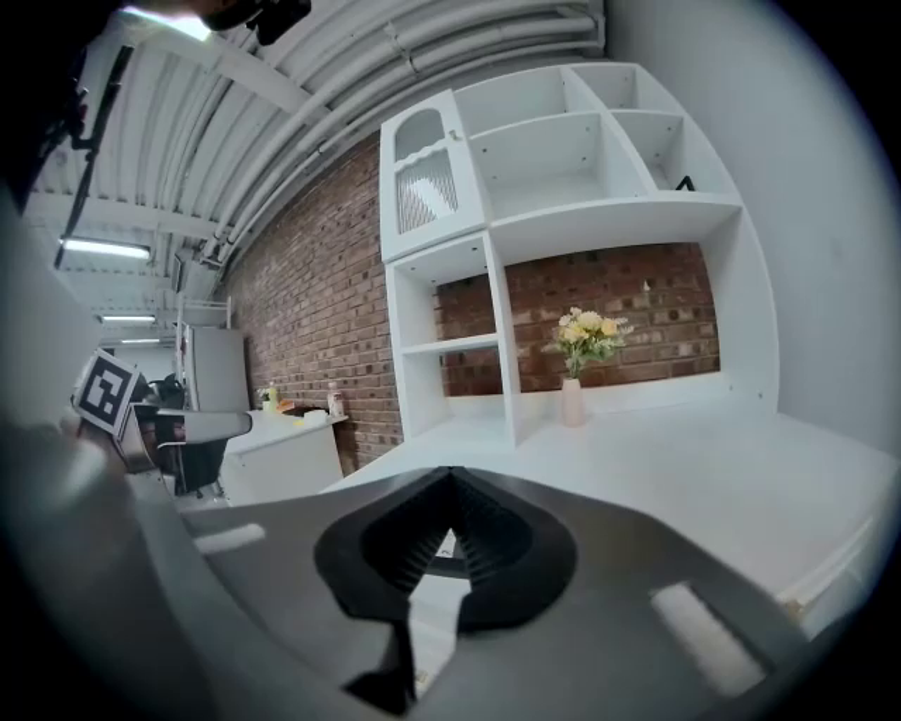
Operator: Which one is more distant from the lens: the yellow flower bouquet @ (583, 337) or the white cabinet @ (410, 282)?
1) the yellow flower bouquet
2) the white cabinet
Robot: 2) the white cabinet
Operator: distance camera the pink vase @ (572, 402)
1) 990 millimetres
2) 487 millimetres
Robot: 2) 487 millimetres
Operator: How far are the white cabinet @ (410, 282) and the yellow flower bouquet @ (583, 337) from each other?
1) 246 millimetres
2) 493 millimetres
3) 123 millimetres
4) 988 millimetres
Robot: 2) 493 millimetres
